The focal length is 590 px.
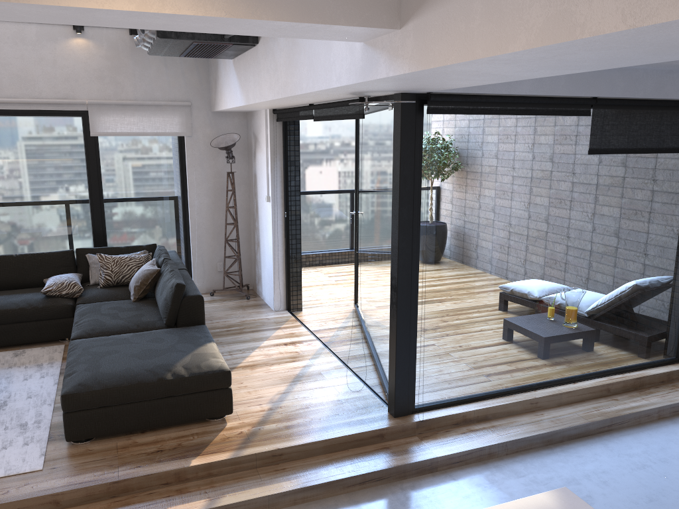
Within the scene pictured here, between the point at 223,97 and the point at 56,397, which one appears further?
the point at 223,97

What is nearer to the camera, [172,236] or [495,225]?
[495,225]

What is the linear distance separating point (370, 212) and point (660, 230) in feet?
7.39

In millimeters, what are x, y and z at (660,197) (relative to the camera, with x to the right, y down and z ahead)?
(2390, -489, 4374)

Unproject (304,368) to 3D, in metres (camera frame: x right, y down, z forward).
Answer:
(-0.28, 0.83, 4.65)

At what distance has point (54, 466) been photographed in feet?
10.8

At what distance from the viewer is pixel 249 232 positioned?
272 inches

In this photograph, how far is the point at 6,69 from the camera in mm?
5698

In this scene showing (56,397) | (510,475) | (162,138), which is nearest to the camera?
(510,475)

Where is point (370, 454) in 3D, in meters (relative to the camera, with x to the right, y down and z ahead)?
(0.19, 1.17, 3.59)

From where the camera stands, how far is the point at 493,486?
11.3 feet

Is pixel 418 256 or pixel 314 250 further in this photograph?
pixel 314 250

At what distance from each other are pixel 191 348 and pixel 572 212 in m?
2.81

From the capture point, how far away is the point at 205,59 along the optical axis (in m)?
6.35

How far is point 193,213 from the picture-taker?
663 centimetres

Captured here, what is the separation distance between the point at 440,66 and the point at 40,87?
5.13 m

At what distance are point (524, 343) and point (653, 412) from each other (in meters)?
1.06

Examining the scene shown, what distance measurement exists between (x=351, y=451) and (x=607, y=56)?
2.67 metres

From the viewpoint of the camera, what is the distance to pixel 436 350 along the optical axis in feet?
12.8

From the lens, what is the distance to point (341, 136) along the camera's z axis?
43.3 metres

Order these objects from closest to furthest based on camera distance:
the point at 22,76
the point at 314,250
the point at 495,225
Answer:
the point at 495,225
the point at 22,76
the point at 314,250

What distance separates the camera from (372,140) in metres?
4.84

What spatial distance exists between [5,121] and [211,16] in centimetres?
479
